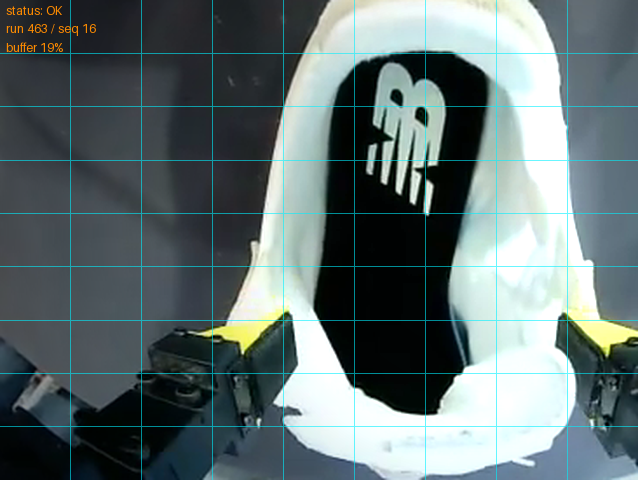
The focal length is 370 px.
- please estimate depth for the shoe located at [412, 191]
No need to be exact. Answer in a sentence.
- That's 0.14 meters.
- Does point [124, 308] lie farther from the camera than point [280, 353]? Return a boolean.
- True
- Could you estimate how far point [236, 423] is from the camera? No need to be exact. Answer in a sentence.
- It's roughly 0.09 meters from the lens.
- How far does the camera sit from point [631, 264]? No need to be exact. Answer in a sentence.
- It's 0.18 meters away.
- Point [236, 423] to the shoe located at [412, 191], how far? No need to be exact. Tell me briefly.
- Estimated: 0.11 meters.
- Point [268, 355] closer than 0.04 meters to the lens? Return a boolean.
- False
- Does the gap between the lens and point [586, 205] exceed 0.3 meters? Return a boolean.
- False
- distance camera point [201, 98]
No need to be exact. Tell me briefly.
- Depth: 0.18 meters.
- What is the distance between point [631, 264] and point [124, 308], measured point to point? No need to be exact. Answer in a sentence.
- I'd say 0.37 meters.
